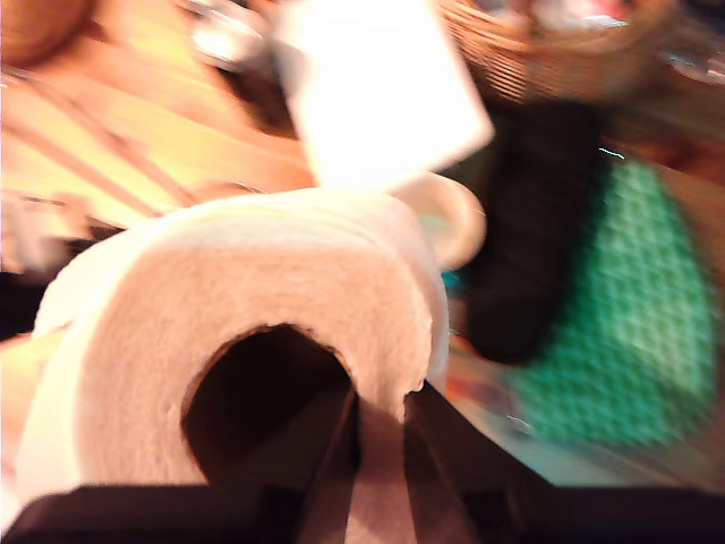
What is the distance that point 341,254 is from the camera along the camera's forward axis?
0.111m

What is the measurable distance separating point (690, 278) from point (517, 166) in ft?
0.544

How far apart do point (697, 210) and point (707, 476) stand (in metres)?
0.235

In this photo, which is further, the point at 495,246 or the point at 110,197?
the point at 110,197

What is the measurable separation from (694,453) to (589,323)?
13.4cm

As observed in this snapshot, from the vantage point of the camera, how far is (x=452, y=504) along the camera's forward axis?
0.080 metres

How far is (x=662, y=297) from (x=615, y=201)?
0.288 ft

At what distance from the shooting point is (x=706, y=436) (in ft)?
1.399

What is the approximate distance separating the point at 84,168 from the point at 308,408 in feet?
1.898

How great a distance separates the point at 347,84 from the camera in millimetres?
475

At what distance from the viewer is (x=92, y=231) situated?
0.476 meters

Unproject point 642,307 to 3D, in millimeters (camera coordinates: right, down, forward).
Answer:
(225, 27, 425)

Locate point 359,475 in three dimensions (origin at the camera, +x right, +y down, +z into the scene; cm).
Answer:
(-0.2, 4.6, 11.7)

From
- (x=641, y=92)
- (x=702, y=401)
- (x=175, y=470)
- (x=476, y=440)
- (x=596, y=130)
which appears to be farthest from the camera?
(x=641, y=92)

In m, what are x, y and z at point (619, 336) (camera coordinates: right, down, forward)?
(0.209, 0.051, 0.433)

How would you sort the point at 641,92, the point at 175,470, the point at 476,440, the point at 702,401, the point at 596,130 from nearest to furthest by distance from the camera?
the point at 476,440 < the point at 175,470 < the point at 702,401 < the point at 596,130 < the point at 641,92

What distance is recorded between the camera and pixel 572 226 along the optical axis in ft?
1.386

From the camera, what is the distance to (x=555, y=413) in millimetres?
430

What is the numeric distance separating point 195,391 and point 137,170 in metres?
0.515

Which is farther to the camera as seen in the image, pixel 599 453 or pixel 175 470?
pixel 599 453

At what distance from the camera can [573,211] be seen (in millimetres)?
425

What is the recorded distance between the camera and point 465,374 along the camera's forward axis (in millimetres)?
463

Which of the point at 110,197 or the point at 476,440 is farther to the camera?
the point at 110,197
